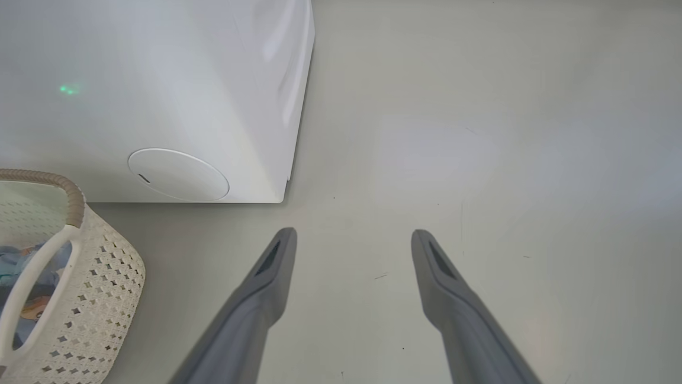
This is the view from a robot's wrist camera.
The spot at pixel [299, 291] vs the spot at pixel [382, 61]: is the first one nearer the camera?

Yes

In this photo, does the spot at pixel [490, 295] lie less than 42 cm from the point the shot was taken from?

Yes

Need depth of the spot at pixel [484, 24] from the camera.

58.8 cm

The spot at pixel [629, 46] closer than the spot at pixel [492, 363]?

No

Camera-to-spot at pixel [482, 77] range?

50.0 cm

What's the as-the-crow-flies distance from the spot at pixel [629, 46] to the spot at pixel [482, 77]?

31.8 cm

